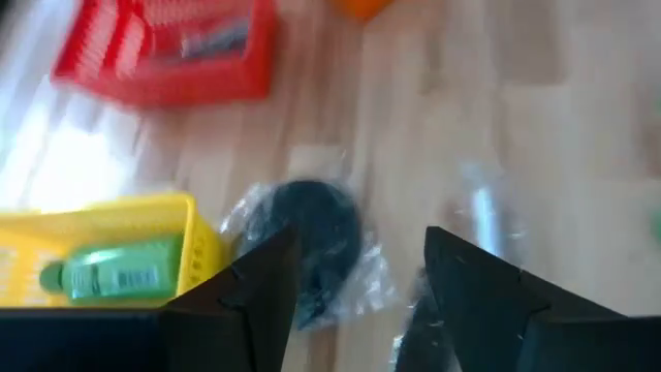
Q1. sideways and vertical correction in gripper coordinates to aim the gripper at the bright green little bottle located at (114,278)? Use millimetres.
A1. Left by 134 millimetres / down by 57 millimetres.

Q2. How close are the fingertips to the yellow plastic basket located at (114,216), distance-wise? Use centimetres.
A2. 14.6 centimetres.

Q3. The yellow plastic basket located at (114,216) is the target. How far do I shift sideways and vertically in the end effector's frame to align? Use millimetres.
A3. Left by 129 millimetres / down by 20 millimetres.

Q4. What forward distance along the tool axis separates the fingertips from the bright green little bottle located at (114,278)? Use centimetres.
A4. 6.2 centimetres.

